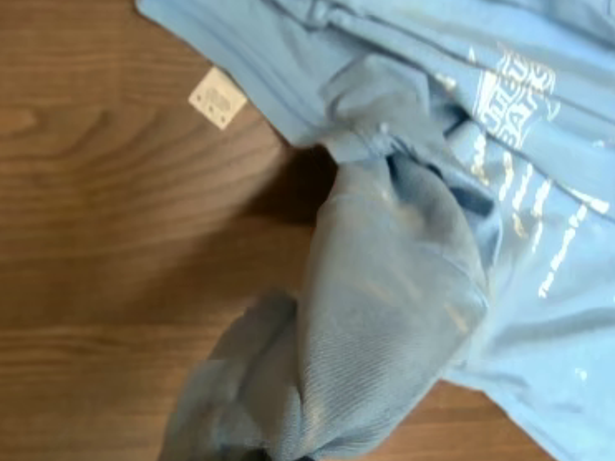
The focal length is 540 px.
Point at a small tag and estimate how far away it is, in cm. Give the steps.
Location: (214, 101)
Edge pixels: (200, 83), (237, 114)
Apparent span = sqrt((237 - 200)**2 + (114 - 83)**2) = 48 px
True span ~ 2.7 cm
Distance = focal length * true span / apparent span = 540 * 2.7 / 48 = 30.4 cm
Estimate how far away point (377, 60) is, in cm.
31.3
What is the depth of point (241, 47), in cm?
30.3
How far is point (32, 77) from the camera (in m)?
0.290
